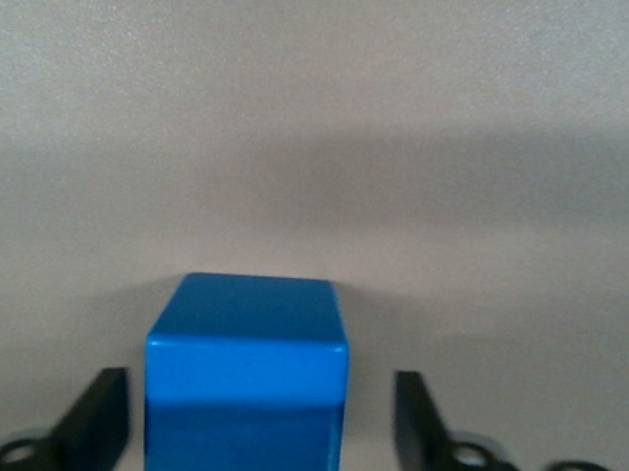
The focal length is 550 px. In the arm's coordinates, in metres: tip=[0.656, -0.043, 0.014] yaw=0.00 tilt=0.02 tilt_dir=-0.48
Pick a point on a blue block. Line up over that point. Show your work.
Blue block: pixel (246, 412)
Going straight down, the gripper lands at: (267, 393)
Offset right in the picture ≈ -0.004 m
Offset up in the picture ≈ 0.012 m (measured parallel to the ground, though from here the point appears below the landing spot)
Picture right, in the arm's axes = (cos(yaw), sin(yaw)) = (cos(0.00), sin(0.00)) = (1.000, 0.000)
Picture up, in the arm's axes = (-sin(yaw), cos(yaw)) = (0.000, 1.000)
Move = offset right × picture right + offset up × picture up = -0.004 × (1.000, 0.000) + 0.012 × (0.000, 1.000) = (-0.004, 0.012) m
New position = tip + move = (0.656, -0.043) + (-0.004, 0.012) = (0.652, -0.031) m
Distance to move = √((-0.004)² + 0.012²) = 0.013 m
Already lined up (within 0.02 m)? 0.013 < 0.02, so yes
